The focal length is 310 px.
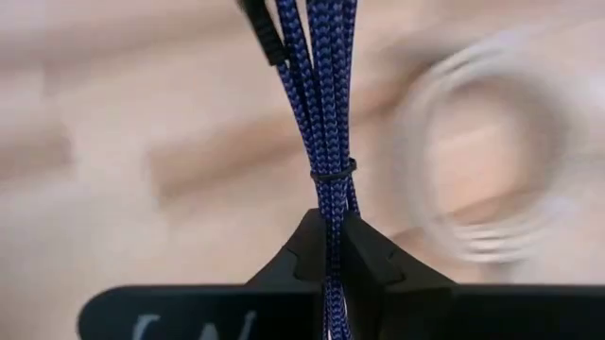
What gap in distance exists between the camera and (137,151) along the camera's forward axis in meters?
0.162

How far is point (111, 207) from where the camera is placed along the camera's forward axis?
161 mm

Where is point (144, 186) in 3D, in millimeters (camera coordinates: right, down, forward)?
(-87, 7, 164)

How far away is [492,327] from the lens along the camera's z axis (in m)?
0.037

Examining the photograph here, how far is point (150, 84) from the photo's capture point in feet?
0.524

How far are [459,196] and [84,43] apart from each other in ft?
0.797

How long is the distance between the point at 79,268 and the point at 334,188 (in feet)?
0.498

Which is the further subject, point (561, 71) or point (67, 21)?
point (561, 71)

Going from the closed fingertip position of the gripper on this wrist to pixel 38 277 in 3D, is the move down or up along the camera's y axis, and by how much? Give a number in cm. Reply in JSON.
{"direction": "down", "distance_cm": 3.5}

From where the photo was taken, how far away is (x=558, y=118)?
23.1 centimetres

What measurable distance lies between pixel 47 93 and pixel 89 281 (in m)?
0.099

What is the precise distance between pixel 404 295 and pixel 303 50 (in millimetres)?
65

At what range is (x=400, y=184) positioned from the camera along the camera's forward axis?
20.3 cm

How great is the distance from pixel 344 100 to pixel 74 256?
0.164m

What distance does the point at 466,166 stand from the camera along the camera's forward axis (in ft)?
0.705

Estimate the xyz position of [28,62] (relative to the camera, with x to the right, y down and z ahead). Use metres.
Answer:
(-0.132, -0.053, 0.145)

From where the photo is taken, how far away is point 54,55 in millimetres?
148

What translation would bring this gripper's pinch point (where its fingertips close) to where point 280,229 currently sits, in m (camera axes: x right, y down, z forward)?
(-0.025, 0.016, 0.077)

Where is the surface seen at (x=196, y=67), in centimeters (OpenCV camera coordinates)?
(-5.9, -5.7, 16.4)

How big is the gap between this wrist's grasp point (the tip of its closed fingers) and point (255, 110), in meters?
0.093

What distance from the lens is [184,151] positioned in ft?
0.550

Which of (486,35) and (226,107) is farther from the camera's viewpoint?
(486,35)

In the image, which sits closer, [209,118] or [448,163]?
[209,118]

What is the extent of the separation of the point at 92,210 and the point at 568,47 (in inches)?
13.21

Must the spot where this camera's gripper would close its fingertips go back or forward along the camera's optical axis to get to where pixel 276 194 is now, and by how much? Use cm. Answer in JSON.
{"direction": "forward", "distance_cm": 7.4}
